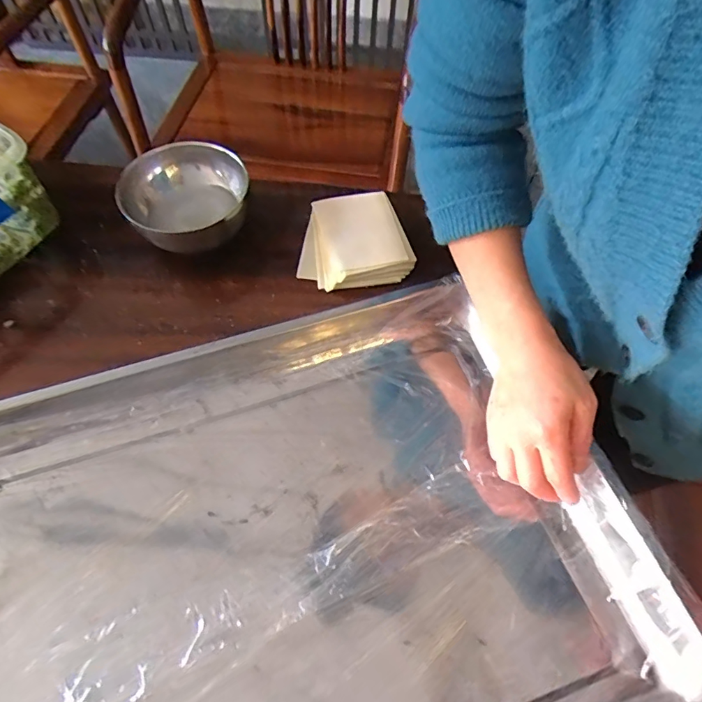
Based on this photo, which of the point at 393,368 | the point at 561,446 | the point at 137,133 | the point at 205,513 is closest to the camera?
the point at 561,446

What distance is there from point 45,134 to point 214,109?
402 mm

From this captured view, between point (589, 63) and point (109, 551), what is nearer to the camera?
point (589, 63)

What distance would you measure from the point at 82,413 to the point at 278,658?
25.9 centimetres

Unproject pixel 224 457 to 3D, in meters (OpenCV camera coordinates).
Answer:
(-0.114, 0.096, 0.408)

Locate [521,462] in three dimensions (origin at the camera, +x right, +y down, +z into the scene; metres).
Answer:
(0.133, 0.087, 0.354)

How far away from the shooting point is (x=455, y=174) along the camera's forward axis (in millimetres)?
346

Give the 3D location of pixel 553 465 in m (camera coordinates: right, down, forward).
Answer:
(0.151, 0.086, 0.339)

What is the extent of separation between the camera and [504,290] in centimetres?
35.7

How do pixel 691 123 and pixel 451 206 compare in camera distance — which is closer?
pixel 691 123

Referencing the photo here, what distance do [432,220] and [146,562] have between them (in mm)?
365

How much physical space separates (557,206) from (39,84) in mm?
1460

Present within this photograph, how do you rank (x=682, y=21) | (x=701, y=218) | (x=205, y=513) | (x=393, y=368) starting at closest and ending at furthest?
(x=682, y=21) → (x=701, y=218) → (x=205, y=513) → (x=393, y=368)

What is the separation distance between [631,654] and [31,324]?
0.646 m

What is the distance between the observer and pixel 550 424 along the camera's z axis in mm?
332

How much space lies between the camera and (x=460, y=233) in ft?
1.193

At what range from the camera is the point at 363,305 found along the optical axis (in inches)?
17.32

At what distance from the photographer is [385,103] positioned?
131.6cm

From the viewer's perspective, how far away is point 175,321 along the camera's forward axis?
478 mm

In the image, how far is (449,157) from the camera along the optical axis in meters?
0.345

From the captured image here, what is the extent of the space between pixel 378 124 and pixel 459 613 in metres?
1.101

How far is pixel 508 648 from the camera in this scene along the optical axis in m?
0.338

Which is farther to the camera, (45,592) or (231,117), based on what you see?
(231,117)
